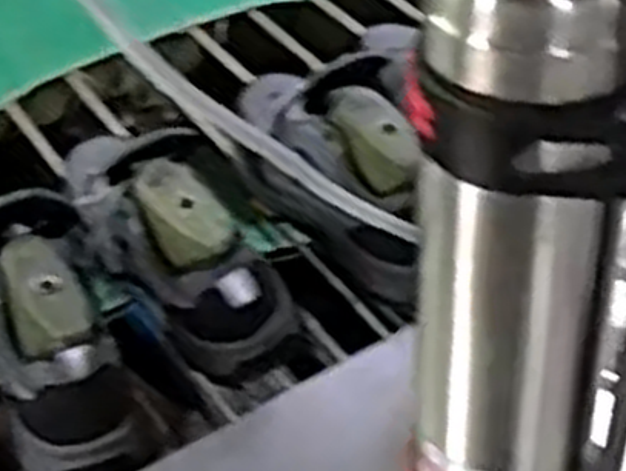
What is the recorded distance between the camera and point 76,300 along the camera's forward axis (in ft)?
2.634

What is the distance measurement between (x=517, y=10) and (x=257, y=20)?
2.546ft

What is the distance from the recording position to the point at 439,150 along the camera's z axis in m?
0.590

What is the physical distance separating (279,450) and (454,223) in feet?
0.915

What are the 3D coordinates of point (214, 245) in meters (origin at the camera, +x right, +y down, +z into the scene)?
(-0.067, 0.007, 0.844)

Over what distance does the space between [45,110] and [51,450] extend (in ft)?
2.798

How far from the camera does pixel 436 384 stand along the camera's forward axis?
691 mm

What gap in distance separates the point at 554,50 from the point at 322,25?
793 mm

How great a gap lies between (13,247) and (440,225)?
35.0cm

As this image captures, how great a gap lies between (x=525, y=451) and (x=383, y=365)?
7.26 inches

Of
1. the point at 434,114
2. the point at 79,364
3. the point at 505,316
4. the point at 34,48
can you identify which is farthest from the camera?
the point at 34,48

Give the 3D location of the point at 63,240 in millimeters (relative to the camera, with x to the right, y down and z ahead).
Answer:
(-183, 4, 907)

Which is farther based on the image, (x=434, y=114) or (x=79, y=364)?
(x=79, y=364)

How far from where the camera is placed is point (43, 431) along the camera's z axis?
0.826 metres

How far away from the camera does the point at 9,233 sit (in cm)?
85.7

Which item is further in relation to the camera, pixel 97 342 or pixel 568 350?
pixel 97 342

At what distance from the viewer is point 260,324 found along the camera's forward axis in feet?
2.889

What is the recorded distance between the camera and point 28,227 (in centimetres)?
86.8

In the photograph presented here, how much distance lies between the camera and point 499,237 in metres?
0.613

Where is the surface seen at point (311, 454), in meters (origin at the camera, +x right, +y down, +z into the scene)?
(-0.001, 0.146, 0.824)

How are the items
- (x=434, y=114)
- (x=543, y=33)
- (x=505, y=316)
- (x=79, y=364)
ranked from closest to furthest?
(x=543, y=33) → (x=434, y=114) → (x=505, y=316) → (x=79, y=364)

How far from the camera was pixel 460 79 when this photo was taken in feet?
1.832

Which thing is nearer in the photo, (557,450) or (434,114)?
(434,114)
